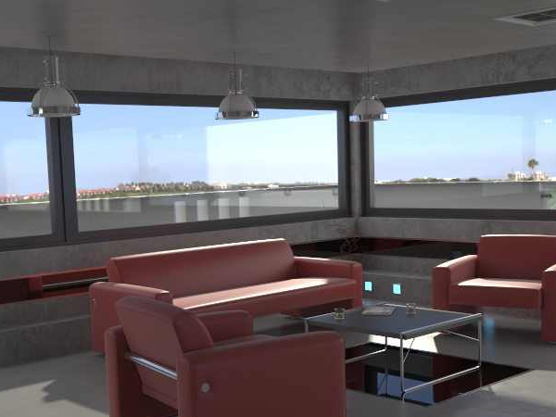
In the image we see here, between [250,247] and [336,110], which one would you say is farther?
[336,110]

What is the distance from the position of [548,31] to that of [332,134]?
13.4ft

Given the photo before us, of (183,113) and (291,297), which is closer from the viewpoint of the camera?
(291,297)

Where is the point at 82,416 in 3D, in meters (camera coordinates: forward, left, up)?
(5.43, 1.32, -1.41)

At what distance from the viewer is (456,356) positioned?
23.0 ft

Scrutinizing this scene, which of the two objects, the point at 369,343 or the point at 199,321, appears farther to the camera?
the point at 369,343

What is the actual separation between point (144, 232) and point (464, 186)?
12.6 feet

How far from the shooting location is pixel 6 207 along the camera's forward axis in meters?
7.50

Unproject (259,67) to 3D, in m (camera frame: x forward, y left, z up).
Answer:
(9.56, 0.23, 1.61)

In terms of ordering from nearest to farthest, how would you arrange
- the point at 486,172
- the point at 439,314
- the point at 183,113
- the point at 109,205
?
the point at 439,314, the point at 109,205, the point at 183,113, the point at 486,172

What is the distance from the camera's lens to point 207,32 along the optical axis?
6.13 meters

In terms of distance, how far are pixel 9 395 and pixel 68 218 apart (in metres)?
2.30

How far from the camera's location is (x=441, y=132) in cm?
1006

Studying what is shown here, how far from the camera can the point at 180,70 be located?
875 cm

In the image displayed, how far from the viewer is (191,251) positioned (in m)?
7.92

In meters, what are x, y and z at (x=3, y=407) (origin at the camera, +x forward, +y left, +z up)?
(5.68, 1.97, -1.42)

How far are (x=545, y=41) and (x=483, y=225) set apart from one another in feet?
8.59

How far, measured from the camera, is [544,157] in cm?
916

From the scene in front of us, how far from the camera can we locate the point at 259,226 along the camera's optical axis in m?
9.67

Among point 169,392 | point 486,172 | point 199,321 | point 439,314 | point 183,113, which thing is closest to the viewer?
point 199,321

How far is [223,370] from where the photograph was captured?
4.29 meters

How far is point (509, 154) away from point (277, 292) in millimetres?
3518

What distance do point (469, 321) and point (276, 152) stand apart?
415 centimetres
